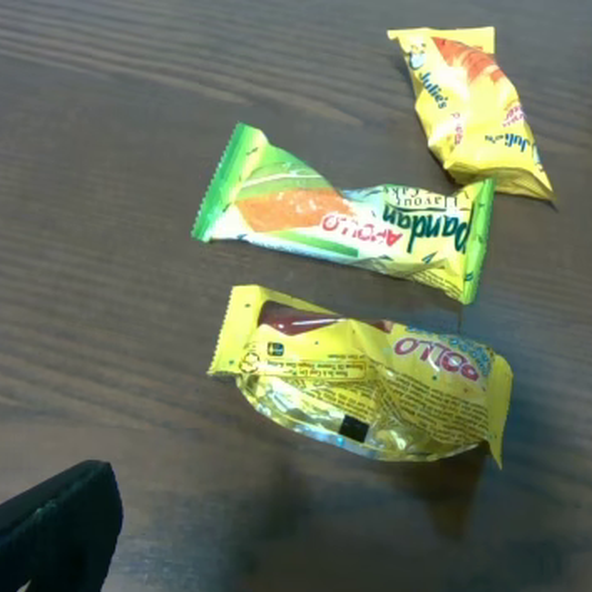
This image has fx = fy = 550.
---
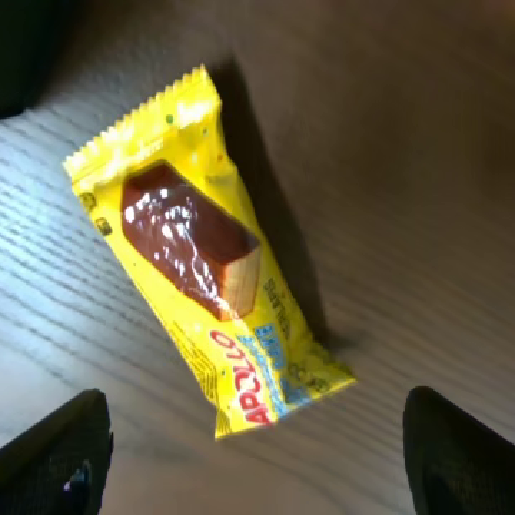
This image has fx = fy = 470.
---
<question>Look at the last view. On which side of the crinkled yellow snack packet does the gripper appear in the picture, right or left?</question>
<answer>right</answer>
